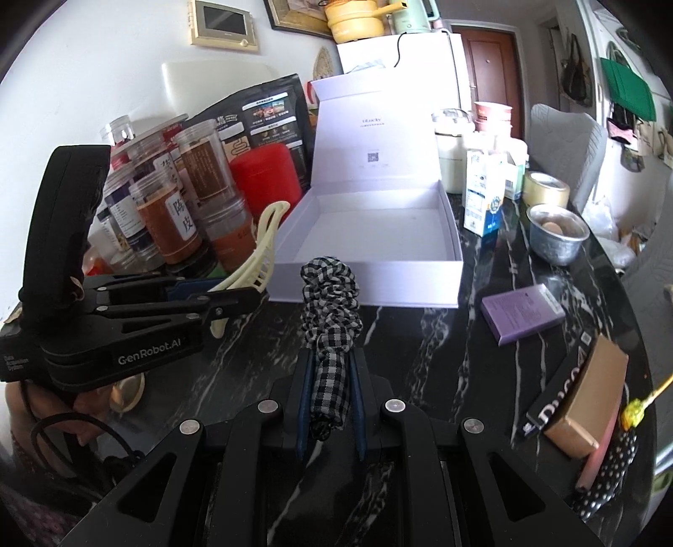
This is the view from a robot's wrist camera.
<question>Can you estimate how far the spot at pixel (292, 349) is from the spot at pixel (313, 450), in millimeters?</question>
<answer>107</answer>
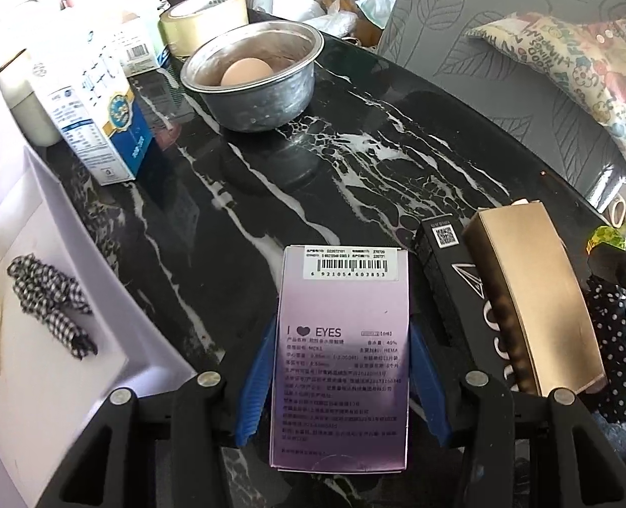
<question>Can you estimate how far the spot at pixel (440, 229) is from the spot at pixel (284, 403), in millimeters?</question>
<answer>105</answer>
